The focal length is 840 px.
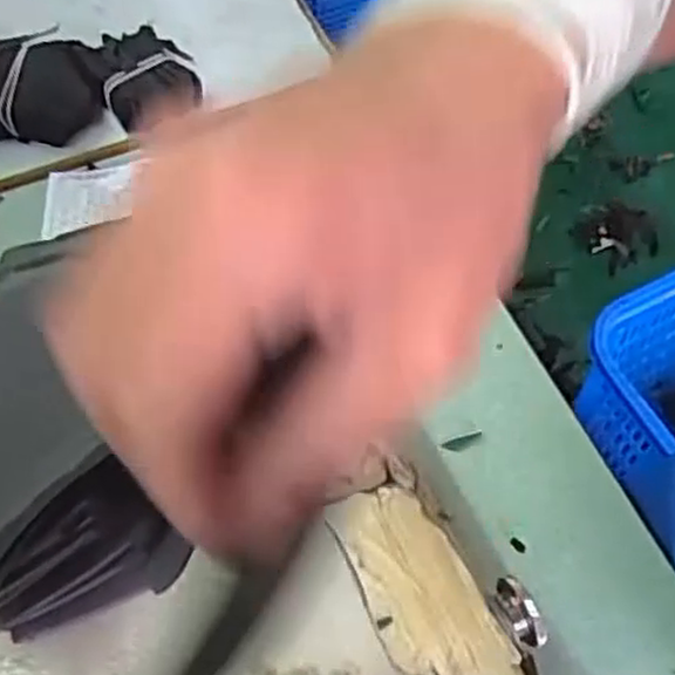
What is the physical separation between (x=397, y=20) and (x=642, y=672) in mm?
370

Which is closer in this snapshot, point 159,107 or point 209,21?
point 159,107

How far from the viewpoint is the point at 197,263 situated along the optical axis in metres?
0.149

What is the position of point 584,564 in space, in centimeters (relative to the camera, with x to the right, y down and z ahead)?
(13.3, 12.3, 46.1)

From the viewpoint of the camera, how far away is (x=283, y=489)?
0.182 metres

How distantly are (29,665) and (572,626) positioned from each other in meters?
0.279

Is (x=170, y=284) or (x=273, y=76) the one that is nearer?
(x=170, y=284)

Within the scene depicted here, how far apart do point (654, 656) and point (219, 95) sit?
0.447 meters

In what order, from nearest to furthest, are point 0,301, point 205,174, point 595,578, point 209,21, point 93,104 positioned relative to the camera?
point 205,174 < point 0,301 < point 595,578 < point 93,104 < point 209,21

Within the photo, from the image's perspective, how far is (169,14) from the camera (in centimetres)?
63.7

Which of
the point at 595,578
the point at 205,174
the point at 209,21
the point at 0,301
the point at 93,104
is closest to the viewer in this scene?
the point at 205,174

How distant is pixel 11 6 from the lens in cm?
63.7

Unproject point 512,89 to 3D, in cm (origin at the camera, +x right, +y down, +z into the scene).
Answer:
(3.7, -5.3, 18.5)

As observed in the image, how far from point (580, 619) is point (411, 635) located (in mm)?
178

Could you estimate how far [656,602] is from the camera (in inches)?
17.83

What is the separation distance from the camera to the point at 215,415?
0.510ft

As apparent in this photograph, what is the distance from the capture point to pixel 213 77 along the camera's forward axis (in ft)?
1.973

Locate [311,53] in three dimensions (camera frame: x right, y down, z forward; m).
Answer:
(-0.020, -0.207, 0.619)

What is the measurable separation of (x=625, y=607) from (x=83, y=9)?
0.558 metres

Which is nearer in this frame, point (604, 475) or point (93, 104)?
point (604, 475)

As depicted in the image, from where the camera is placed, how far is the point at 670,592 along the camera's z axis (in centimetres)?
45.5

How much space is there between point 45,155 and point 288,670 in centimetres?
41.3

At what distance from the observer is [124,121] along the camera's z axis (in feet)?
1.903
